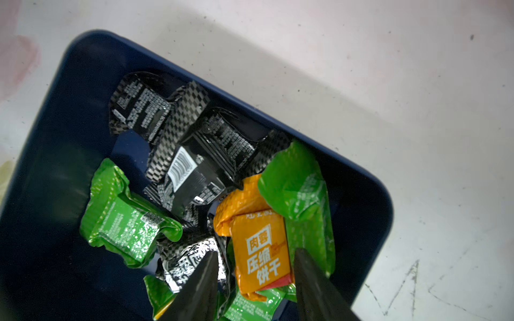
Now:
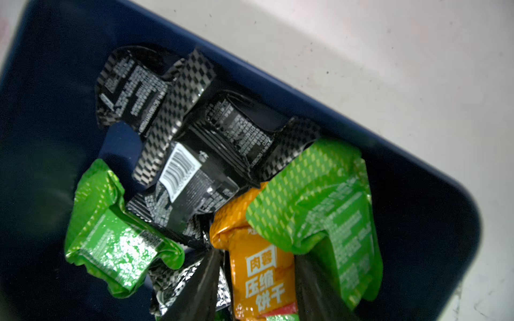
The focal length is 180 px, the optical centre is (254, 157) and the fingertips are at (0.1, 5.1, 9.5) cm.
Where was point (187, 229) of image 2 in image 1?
[186, 216]
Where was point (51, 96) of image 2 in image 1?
[76, 112]
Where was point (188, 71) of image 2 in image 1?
[188, 96]
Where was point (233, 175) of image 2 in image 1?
[221, 176]
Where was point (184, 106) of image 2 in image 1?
[187, 123]
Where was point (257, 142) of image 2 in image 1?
[243, 149]
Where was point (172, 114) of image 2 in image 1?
[178, 129]
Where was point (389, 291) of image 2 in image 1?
[340, 265]
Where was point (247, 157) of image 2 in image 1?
[235, 161]
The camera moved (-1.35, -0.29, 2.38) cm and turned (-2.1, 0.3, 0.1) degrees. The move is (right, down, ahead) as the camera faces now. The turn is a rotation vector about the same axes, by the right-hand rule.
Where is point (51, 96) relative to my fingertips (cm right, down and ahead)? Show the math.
Match in image 1: (76, 112)
Lens distortion: small
With the camera's turn undone = (76, 112) rotated by (2.1, -0.3, -0.1) degrees = (72, 105)
Shift in x = 72 − 51 = 21 px
Pixels from centre = 72 − 254 = -182 px
Depth = (focal length × move right − pixels from centre × move ahead) / shift = (180 × (-1.35) − (-182) × 2.38) / 21 = (-243 − (-433.16)) / 21 = 190.16 / 21 = 9.1 cm
Right of the camera ≈ -10.3 cm
Down from the camera ≈ -2.8 cm
Offset = (right, down, depth) − fingertips = (-10.3, -2.8, 9.1) − (0.1, 5.1, 9.5) = (-10.4, -7.9, -0.4) cm
Would the fingertips close on that exact spot? no
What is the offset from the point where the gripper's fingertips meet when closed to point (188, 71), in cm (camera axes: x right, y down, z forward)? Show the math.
Match in image 1: (188, 96)
Lens distortion: small, but non-square pixels can throw off triangulation
Depth by eye ≈ 8.5 cm
Right of the camera ≈ -3.1 cm
Down from the camera ≈ -3.8 cm
Offset = (right, down, depth) − fingertips = (-3.1, -3.8, 8.5) − (0.1, 5.1, 9.5) = (-3.2, -8.9, -1.0) cm
Would the fingertips close on that exact spot? no
